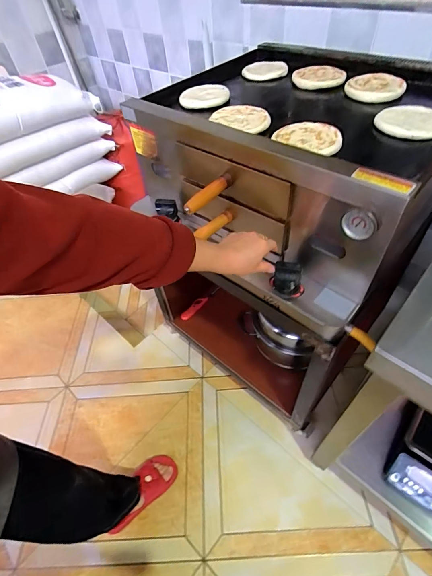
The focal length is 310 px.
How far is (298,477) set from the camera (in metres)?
0.974

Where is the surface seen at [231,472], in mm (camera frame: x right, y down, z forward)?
(49, 599, 1003)

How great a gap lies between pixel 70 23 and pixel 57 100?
574 mm

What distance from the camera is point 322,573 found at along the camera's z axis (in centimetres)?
84.1

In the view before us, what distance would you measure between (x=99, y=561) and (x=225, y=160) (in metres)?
1.130

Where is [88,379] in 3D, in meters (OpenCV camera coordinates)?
(-0.516, 0.372, 1.253)

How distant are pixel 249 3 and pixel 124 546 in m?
1.805

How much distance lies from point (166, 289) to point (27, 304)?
792 millimetres

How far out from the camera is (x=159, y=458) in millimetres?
1032

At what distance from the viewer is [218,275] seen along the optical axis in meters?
0.714

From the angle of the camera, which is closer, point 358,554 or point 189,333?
point 358,554

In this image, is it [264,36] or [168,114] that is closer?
[168,114]

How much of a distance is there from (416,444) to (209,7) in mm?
1601

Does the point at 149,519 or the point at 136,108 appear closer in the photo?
the point at 136,108

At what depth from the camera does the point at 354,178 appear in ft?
1.488

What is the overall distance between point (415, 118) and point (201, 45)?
41.27 inches

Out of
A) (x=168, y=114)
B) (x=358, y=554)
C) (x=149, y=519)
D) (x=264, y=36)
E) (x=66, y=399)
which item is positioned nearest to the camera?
(x=168, y=114)

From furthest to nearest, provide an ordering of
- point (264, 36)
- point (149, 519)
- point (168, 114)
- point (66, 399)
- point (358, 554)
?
point (66, 399), point (264, 36), point (149, 519), point (358, 554), point (168, 114)

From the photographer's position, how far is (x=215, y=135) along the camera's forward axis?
1.970 feet

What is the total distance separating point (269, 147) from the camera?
0.544 metres

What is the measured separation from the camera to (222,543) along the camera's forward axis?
0.892 meters

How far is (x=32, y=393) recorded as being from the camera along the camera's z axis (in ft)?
4.020

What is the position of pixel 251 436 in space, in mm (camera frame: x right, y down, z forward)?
(123, 512, 1066)
